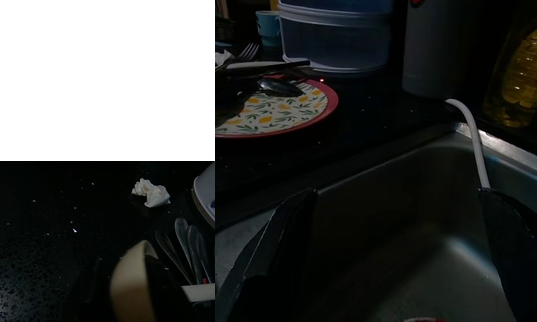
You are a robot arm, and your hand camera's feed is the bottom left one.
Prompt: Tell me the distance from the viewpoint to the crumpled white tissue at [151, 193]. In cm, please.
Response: Roughly 24cm from the viewpoint.

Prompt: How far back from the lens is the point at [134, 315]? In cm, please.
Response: Roughly 7cm.

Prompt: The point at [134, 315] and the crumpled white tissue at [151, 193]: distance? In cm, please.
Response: That's roughly 22cm.

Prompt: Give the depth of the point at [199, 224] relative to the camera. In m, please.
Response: Roughly 0.26m from the viewpoint.

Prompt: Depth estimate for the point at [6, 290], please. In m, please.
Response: The point at [6, 290] sits about 0.12m away.

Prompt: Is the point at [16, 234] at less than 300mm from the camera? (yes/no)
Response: Yes.

